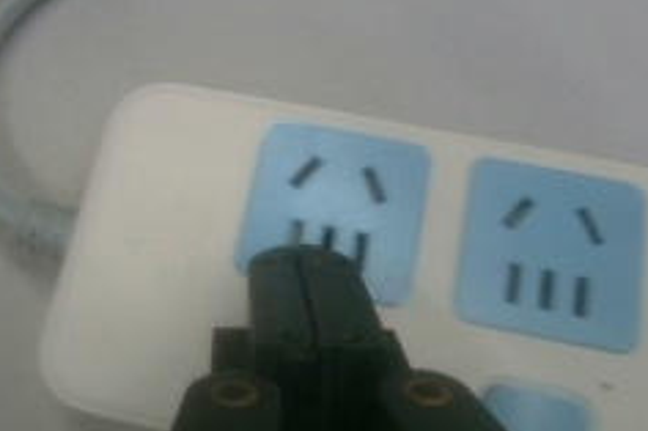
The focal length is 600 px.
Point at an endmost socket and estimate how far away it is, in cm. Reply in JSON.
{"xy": [333, 188], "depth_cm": 11.8}
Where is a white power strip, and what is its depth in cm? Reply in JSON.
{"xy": [171, 270], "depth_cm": 11.5}
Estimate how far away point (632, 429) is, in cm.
10.4
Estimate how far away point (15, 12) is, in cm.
16.1
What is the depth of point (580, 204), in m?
0.115
